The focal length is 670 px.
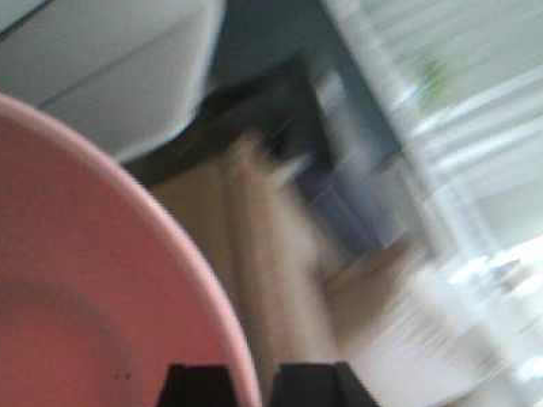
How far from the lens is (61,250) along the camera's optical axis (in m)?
0.15

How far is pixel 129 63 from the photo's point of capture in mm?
1036

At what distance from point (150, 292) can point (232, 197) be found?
55.25 inches

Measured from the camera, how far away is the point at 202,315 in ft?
0.45

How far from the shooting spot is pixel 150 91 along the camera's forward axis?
103.1cm

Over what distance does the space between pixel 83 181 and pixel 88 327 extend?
0.04m

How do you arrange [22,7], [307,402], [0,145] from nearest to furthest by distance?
[307,402] → [0,145] → [22,7]

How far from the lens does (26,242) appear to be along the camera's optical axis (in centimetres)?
15.4

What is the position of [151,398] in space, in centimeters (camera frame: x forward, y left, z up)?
(15.6, 2.9, -4.6)

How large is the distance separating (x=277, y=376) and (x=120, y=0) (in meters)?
0.98

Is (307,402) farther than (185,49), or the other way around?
(185,49)

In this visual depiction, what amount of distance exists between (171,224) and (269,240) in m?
1.33

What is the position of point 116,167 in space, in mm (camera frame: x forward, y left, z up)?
(116, 27, 6)

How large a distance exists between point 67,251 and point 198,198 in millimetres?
1442

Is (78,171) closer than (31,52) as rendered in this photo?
Yes

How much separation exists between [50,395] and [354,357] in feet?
4.52

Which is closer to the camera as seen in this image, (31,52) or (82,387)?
(82,387)

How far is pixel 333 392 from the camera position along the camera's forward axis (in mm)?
108

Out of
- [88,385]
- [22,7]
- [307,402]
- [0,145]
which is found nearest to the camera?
[307,402]

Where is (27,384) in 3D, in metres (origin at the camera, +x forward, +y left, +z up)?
(0.163, 0.061, -0.045)

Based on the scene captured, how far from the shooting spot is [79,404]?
0.533 feet

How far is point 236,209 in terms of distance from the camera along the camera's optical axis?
1.52 m

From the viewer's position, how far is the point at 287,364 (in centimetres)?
11.7
